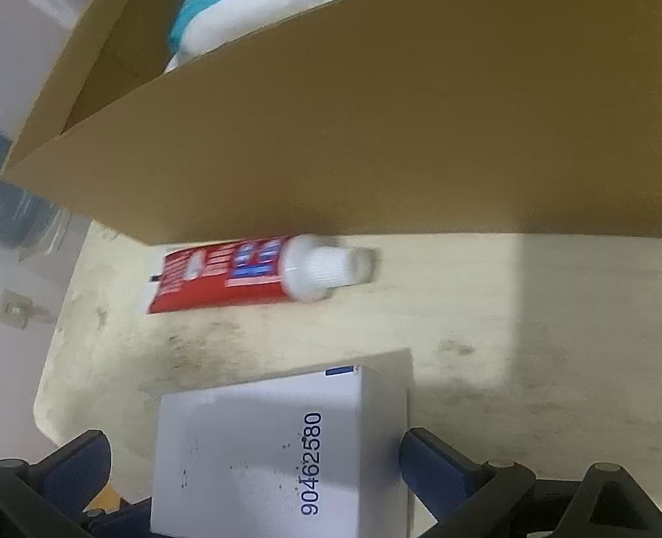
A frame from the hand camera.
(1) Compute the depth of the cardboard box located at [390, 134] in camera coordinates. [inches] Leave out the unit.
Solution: 5.5
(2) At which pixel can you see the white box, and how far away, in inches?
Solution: [285, 461], 4.7 inches
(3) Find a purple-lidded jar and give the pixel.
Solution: Not visible
